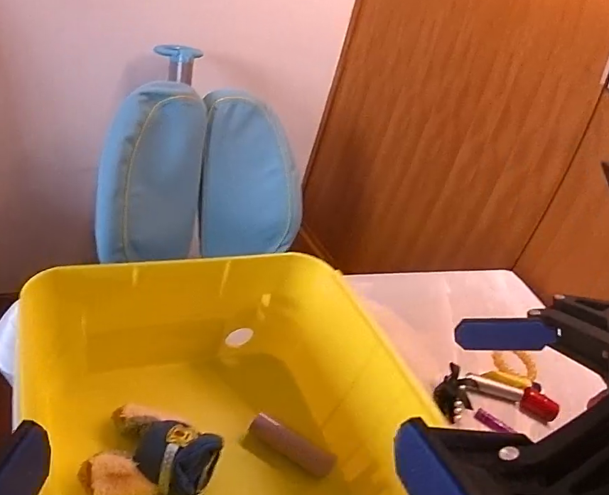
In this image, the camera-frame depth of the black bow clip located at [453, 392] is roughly 41.3 cm.
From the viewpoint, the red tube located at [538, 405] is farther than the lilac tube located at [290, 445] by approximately 14.2 cm.
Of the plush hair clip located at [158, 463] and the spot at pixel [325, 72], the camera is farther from the spot at pixel [325, 72].
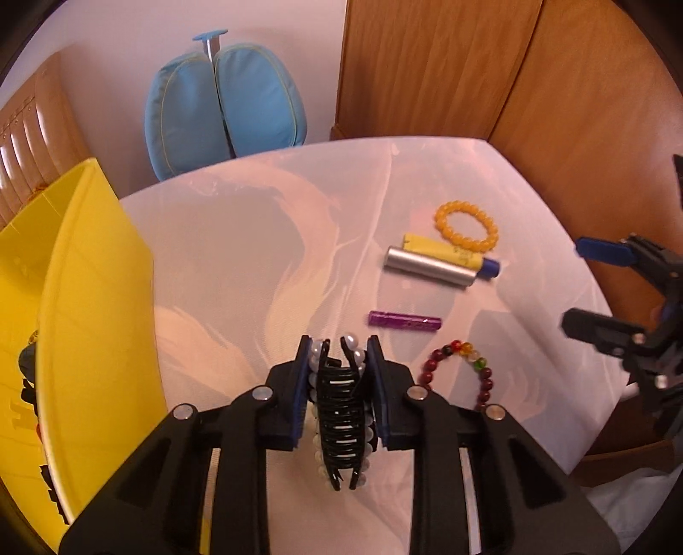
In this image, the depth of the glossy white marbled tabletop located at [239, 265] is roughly 21.8 cm.
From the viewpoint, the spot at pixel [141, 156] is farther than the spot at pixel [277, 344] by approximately 58.7 cm.
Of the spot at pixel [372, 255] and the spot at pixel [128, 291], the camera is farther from the spot at pixel [372, 255].
